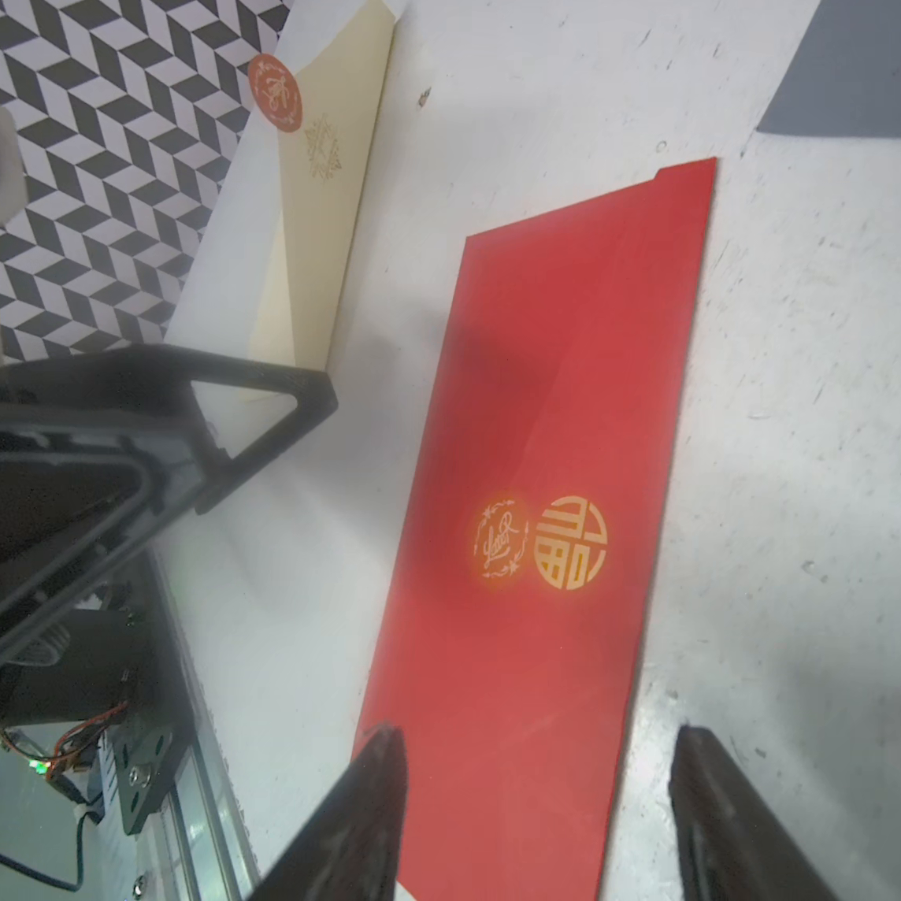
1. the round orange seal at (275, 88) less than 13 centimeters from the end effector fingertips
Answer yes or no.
no
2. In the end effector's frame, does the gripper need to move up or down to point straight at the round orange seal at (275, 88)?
up
